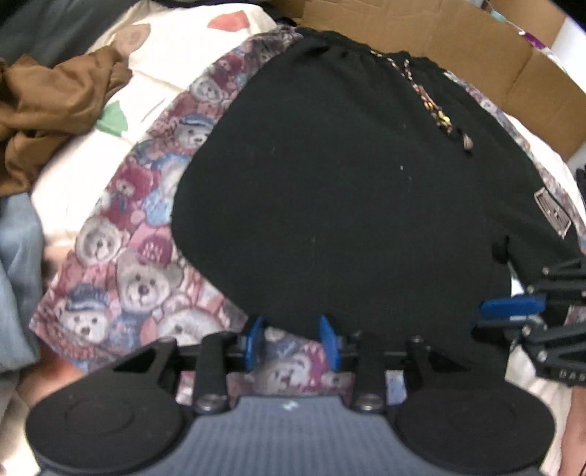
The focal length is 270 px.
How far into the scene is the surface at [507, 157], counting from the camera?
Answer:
Roughly 0.25 metres.
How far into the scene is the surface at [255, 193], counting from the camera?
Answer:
Roughly 0.18 metres.
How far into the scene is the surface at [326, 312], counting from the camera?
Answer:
Roughly 0.15 metres.
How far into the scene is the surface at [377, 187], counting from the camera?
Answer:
Roughly 0.20 metres.
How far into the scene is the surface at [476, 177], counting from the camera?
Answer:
Roughly 0.22 metres.
